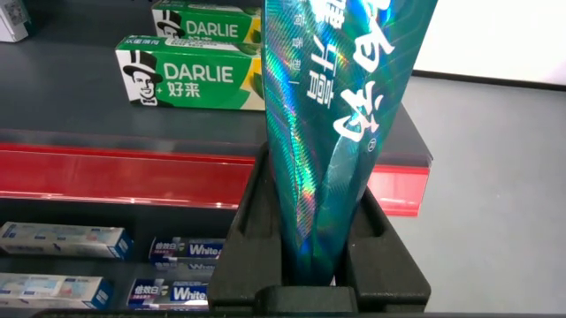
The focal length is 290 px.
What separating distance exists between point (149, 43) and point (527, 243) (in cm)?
175.2

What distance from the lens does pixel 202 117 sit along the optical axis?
0.24 meters

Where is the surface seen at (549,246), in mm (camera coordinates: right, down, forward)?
(1255, 411, 1345)

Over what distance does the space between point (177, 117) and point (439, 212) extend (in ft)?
4.92

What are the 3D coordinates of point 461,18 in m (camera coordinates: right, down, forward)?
(1.236, -0.963, 1.973)

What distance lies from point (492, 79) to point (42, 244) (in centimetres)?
284.2

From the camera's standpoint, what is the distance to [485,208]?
1.46m

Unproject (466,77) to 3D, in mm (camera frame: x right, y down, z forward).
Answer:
(1459, -642, 2266)

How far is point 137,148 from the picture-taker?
21.4 centimetres

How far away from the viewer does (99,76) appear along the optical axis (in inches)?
11.11

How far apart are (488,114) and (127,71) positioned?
228.8 cm

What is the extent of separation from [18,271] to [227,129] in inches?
24.27

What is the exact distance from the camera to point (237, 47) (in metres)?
0.23

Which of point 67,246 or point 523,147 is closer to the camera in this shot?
point 67,246

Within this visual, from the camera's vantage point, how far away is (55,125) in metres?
0.22

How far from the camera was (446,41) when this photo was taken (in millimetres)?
2111

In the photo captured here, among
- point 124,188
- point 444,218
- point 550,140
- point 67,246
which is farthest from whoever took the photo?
point 550,140

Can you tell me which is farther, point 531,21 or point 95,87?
point 531,21

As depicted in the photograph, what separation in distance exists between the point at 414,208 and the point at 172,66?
227mm

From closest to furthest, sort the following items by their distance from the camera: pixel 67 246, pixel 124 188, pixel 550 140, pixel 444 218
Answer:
pixel 124 188 → pixel 67 246 → pixel 444 218 → pixel 550 140

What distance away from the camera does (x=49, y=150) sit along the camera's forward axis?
210 millimetres

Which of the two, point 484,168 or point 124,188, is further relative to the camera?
point 484,168

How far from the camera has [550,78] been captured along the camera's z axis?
7.371 ft
